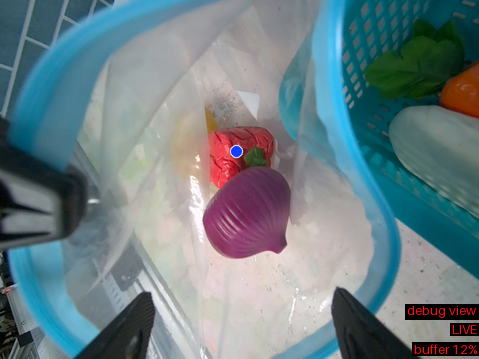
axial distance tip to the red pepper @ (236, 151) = 12 cm.
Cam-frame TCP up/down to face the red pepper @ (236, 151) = Up.
